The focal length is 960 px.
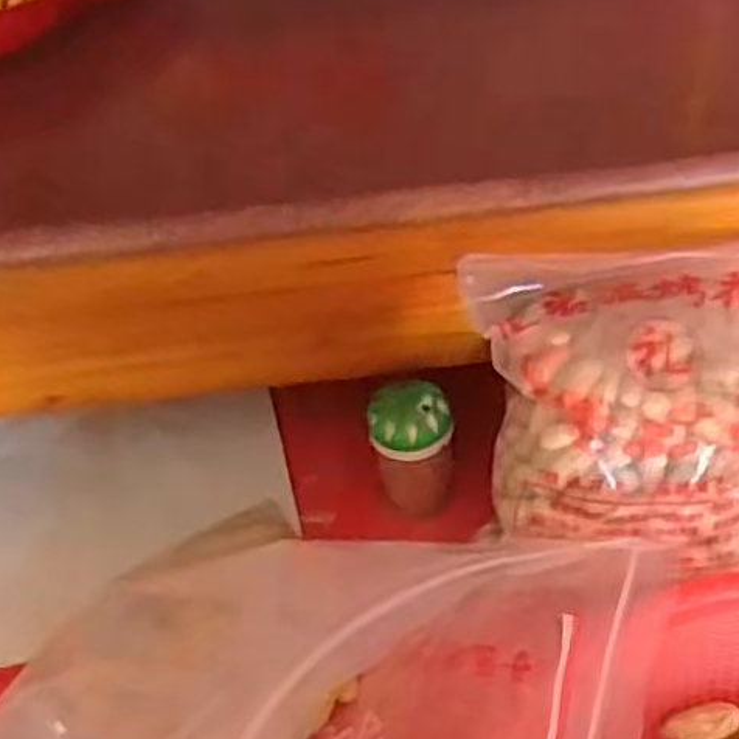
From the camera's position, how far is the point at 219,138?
0.972 m

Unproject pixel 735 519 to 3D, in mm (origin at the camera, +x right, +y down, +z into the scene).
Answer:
(186, 77, 469)

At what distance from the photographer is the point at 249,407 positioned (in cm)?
64.6

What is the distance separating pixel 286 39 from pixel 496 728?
736mm

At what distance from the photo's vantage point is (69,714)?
1.455ft

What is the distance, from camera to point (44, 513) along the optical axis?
0.595 meters

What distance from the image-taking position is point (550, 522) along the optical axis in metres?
0.467

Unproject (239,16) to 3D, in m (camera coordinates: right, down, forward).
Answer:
(-0.111, -0.308, 0.900)

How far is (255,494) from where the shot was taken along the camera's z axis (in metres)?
0.592

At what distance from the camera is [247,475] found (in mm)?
604

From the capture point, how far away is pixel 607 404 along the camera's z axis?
455mm

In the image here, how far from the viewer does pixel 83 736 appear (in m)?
0.439

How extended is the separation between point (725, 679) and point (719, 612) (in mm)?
45

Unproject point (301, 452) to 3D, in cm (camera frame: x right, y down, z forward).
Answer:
(-4.1, 5.4, 61.1)

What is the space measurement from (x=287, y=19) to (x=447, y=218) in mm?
556
